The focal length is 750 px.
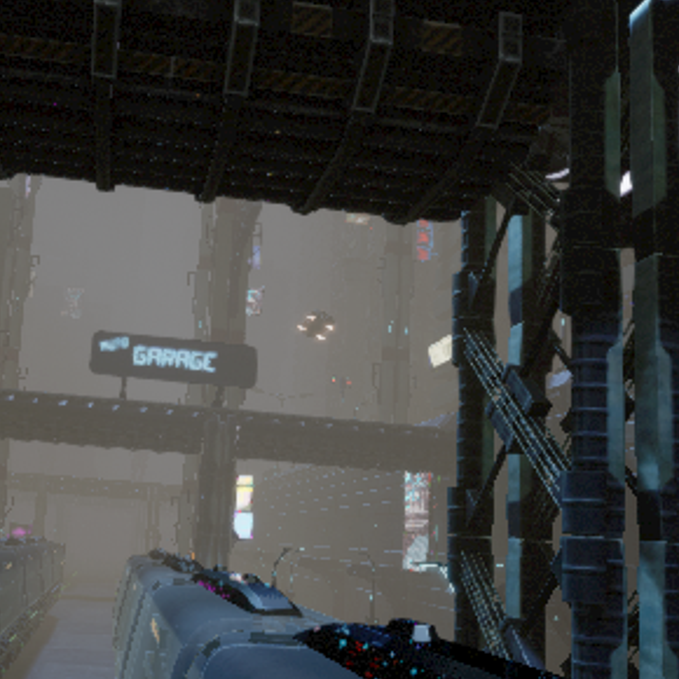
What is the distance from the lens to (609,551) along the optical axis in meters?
7.83

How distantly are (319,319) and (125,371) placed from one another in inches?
971

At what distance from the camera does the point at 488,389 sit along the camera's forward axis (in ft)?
32.9

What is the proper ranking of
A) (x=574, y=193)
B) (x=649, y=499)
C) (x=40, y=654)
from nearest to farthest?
(x=649, y=499) → (x=574, y=193) → (x=40, y=654)

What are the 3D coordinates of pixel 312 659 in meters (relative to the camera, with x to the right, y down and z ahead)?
(-0.26, 2.99, 6.79)

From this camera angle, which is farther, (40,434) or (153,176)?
(40,434)

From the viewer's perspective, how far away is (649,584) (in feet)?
26.4

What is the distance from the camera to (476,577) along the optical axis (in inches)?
383

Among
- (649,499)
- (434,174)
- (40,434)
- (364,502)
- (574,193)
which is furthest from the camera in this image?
(364,502)

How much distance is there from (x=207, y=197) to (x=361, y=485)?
1873 inches

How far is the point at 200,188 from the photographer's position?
9663 millimetres

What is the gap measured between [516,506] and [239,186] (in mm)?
5633

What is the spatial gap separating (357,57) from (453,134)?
1.39m

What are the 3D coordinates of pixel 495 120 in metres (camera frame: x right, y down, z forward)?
(1.51, -2.22, 8.61)

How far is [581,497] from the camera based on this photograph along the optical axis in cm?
788

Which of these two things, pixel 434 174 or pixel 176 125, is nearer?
pixel 176 125

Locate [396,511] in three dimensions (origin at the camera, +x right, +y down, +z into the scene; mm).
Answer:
(3357, 11121, 48428)

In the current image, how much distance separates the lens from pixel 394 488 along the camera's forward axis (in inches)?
1942

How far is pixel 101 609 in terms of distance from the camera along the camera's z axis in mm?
61908

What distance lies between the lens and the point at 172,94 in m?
7.91

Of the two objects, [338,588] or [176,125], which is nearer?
[176,125]

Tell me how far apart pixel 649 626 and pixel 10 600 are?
27.4 m

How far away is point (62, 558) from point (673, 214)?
56.1 m
